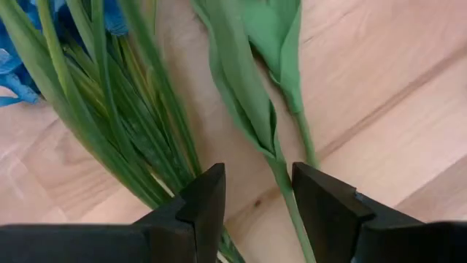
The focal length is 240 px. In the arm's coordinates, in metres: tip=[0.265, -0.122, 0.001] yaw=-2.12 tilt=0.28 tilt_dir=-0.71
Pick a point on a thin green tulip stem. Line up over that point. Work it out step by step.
Thin green tulip stem: pixel (287, 201)
Going straight down, the gripper lands at: (254, 170)
Error right in the image ≈ 0.017 m
Error up in the image ≈ -0.016 m
Image right, in the arm's axes = (cos(yaw), sin(yaw)) = (cos(-2.12), sin(-2.12)) = (-0.522, -0.853)
Image up, in the arm's axes = (-sin(yaw), cos(yaw)) = (0.853, -0.522)
Move = error right · image right + error up · image up = 0.017 · (-0.522, -0.853) + (-0.016) · (0.853, -0.522) = (-0.023, -0.006) m
Goal = tip + move = (0.265, -0.122) + (-0.023, -0.006) = (0.242, -0.128) m
Distance to move = √((-0.023)² + (-0.006)²) = 0.024 m
Lined up already (within 0.02 m)? 0.024 ≥ 0.02, so no
